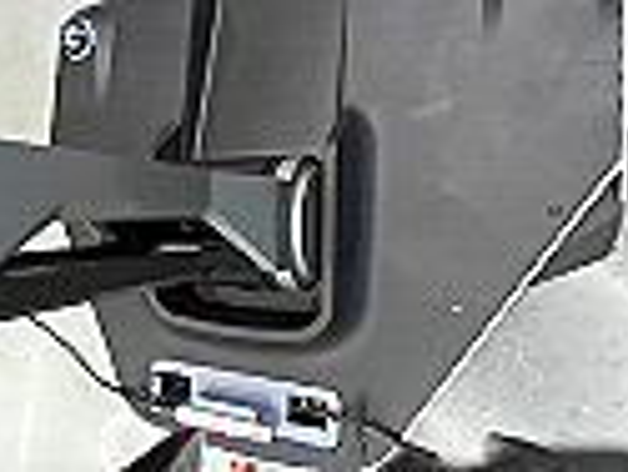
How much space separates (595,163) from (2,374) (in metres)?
1.215

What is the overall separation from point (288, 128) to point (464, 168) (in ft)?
0.628

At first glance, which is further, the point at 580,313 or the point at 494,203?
the point at 580,313

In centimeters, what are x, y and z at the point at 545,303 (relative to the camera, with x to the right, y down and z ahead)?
(31.9, 9.4, 65.6)

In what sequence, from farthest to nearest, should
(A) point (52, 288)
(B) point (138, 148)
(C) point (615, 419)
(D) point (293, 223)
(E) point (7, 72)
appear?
(E) point (7, 72), (C) point (615, 419), (B) point (138, 148), (D) point (293, 223), (A) point (52, 288)

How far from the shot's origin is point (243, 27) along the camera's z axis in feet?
1.789

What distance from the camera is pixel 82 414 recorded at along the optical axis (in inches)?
37.29

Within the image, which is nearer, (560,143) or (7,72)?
(560,143)

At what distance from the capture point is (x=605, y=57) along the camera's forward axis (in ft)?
1.224

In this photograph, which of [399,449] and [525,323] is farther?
[525,323]

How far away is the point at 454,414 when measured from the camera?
2.297 feet

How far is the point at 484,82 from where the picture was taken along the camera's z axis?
0.402 metres

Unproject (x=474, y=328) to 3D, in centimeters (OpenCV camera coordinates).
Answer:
(13.0, 7.6, 38.2)

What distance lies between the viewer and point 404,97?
1.378 feet

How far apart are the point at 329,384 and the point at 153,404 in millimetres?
192

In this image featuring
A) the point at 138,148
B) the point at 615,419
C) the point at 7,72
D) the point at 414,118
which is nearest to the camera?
the point at 414,118

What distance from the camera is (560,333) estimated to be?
65.0 centimetres

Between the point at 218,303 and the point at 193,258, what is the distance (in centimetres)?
22.3

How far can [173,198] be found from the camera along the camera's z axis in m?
0.261

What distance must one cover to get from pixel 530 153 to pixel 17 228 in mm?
368

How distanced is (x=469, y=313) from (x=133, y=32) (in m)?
0.510

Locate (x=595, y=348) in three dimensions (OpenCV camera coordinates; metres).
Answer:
(0.375, 0.152, 0.638)

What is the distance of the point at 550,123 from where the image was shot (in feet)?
1.254
